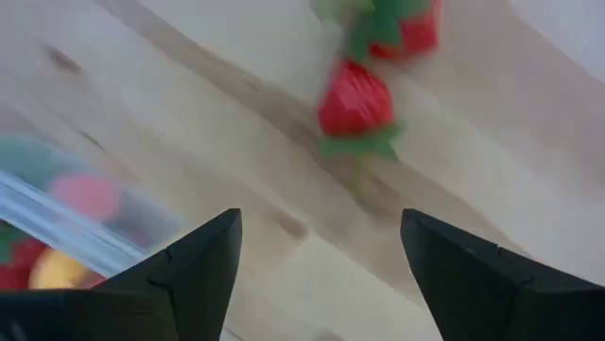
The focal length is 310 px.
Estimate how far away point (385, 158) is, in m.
0.151
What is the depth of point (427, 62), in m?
0.137
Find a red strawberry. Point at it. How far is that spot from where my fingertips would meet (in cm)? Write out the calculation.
Where the fingertips would meet: pixel (330, 223), depth ≈ 10.9 cm
Red strawberry: pixel (355, 110), depth ≈ 11.9 cm
Forward = object depth − fingertip depth = 11.9 − 10.9 = 1.0 cm
Right of the fingertips ≈ 1.1 cm
Down from the fingertips ≈ -4.2 cm
Straight-line distance = √(forward² + right² + down²) = √(1.0² + 1.1² + (-4.2)²) = 4.5 cm
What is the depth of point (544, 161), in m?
0.142
